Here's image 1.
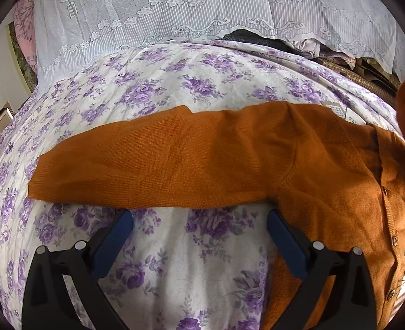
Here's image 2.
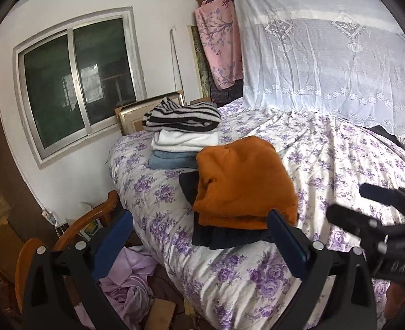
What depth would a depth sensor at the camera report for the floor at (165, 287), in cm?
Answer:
approx. 46.8 centimeters
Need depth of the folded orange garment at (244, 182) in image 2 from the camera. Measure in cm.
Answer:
approx. 23.5 centimeters
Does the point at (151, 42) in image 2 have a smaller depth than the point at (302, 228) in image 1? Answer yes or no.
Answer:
no
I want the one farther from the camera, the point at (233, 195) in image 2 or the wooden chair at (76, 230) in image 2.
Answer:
the wooden chair at (76, 230) in image 2
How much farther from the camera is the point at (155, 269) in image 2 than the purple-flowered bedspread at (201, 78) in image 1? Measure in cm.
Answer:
30.6 centimeters
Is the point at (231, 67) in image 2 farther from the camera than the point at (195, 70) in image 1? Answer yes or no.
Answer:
yes
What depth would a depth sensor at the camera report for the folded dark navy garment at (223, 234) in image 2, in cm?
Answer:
approx. 21.7 centimeters
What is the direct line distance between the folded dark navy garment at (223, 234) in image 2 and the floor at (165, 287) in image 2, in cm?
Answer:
approx. 46.2 centimeters
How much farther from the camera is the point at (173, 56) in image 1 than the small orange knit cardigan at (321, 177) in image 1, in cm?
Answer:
approx. 15.4 centimeters
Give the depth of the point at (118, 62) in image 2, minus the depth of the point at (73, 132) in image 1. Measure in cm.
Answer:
83.3 centimeters
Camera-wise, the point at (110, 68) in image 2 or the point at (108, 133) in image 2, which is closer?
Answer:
the point at (110, 68) in image 2
